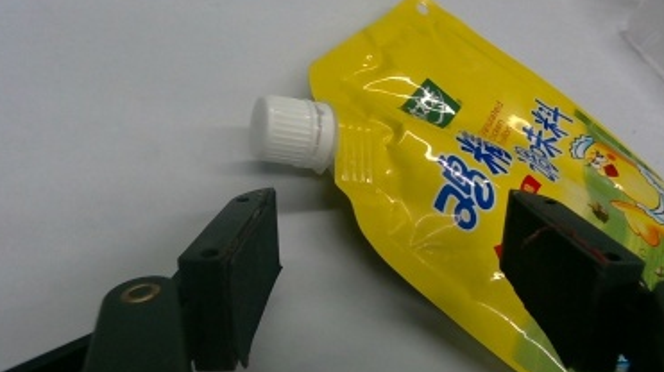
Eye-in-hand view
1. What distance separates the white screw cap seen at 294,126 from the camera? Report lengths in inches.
Somewhere near 4.6 in.
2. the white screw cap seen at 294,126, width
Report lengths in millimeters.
I'd estimate 26 mm.
